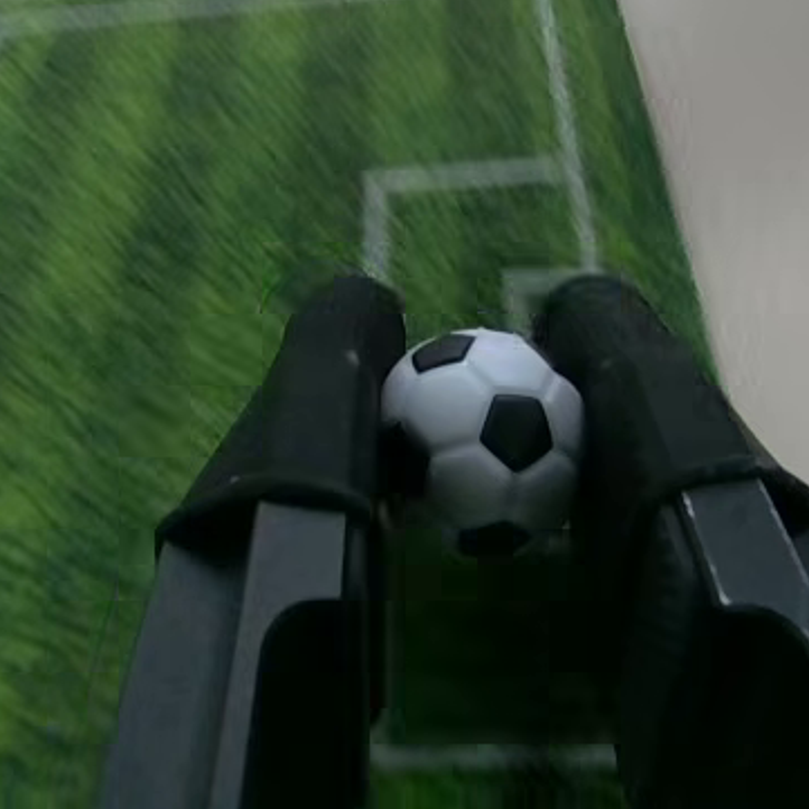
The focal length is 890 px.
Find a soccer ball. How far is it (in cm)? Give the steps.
Pixel: (482, 417)
Edges: (481, 330), (481, 554)
Span in pixels = 554 - 330 = 224 px
Actual span ≈ 2.0 cm
Distance from the camera = focal length * actual span / span in pixels = 890 * 2.0 / 224 = 7.9 cm
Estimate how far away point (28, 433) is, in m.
0.115
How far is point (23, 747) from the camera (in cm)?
9.4
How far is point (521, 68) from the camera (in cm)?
14.3
